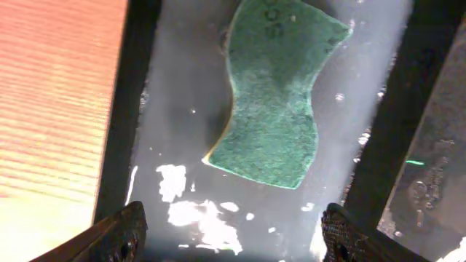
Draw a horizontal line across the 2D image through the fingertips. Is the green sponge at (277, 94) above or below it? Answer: Above
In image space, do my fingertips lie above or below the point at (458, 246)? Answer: Above
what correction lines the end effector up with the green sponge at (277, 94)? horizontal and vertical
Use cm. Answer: Right by 2.8 centimeters, up by 2.6 centimeters
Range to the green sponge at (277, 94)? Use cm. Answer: 15.1 centimeters
